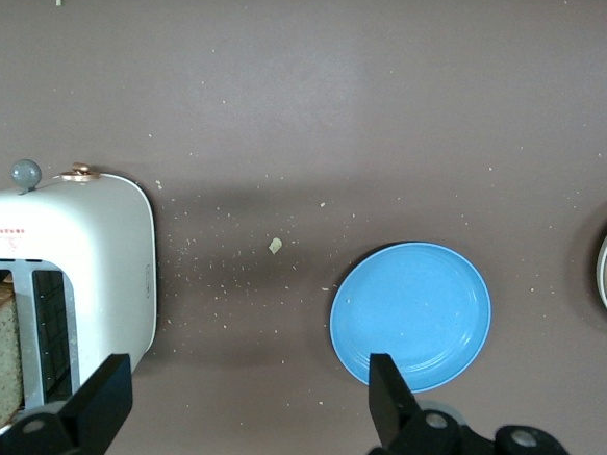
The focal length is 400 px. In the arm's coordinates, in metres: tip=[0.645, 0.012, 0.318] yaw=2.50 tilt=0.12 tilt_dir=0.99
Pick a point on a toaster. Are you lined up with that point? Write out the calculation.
Toaster: at (51, 267)
Going straight down, the gripper lands at: (266, 205)
Offset right in the image ≈ -0.173 m
Offset up in the image ≈ -0.014 m
Image right, in the arm's axes = (cos(yaw), sin(yaw)) = (cos(2.50), sin(2.50)) = (-0.801, 0.598)
Image up, in the arm's axes = (-sin(yaw), cos(yaw)) = (-0.598, -0.801)
Move = offset right · image right + offset up · image up = -0.173 · (-0.801, 0.598) + (-0.014) · (-0.598, -0.801) = (0.147, -0.092) m
Target = tip + move = (0.645, 0.012) + (0.147, -0.092) = (0.792, -0.080) m
Distance to move = √(0.147² + (-0.092)²) = 0.173 m
Lined up (within 0.02 m)? 0.173 ≥ 0.02, so no
